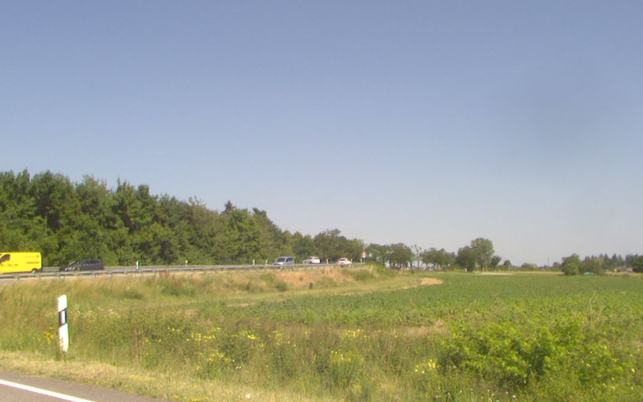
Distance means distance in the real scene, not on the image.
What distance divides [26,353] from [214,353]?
9.93ft

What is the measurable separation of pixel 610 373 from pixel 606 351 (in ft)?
1.91

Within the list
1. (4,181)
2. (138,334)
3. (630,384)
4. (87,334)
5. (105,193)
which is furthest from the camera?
(105,193)

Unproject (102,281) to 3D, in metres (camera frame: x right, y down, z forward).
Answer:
(-14.73, 5.20, 41.63)

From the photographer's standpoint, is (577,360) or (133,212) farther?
(133,212)

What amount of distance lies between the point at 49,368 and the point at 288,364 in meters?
3.43

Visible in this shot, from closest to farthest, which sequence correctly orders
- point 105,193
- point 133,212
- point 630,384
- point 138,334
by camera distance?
point 630,384 < point 138,334 < point 133,212 < point 105,193

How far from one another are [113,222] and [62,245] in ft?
23.4

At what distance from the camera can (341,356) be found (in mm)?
8960

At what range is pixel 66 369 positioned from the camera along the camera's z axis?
28.0 ft

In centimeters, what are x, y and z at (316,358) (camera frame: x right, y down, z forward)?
(-9, 241, 1004)

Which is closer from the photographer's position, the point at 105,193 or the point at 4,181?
the point at 4,181

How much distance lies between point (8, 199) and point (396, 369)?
5894cm

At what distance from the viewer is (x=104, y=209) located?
2698 inches

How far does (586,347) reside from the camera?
28.9 ft

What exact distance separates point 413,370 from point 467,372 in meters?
0.84

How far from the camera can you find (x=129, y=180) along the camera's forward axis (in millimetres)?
73765

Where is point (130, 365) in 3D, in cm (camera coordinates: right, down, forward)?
(-352, 289, 1130)

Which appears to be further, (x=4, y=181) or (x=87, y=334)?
(x=4, y=181)

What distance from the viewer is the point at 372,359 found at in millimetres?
10131

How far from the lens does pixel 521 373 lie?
795 centimetres

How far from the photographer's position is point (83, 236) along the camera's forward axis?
210ft

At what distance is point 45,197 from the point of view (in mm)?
66966
